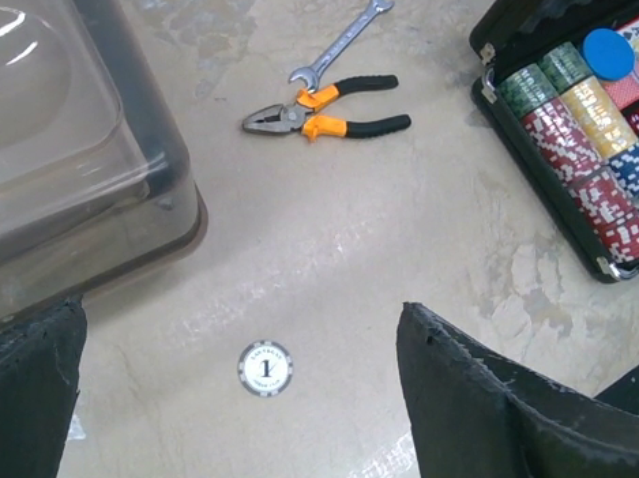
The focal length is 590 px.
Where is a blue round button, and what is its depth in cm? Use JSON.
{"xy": [606, 51], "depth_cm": 51.2}
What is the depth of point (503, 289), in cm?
48.2
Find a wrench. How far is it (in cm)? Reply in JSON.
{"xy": [305, 74], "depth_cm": 49.9}
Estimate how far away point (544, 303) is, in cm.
48.6
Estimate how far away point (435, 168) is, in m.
0.500
